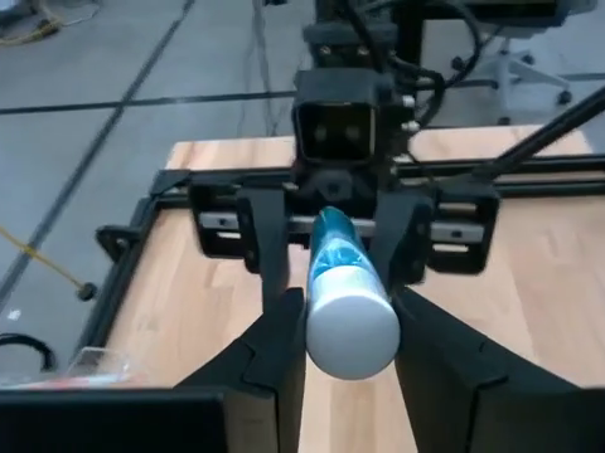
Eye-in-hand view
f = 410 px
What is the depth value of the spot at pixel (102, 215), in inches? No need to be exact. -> 77
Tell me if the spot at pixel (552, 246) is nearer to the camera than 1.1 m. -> Yes.
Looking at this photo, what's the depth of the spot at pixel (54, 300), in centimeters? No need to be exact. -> 165
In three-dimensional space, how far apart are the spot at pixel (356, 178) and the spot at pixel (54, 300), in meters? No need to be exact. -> 1.78
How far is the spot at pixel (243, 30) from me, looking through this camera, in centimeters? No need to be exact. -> 314
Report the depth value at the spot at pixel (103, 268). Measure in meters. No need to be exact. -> 1.73
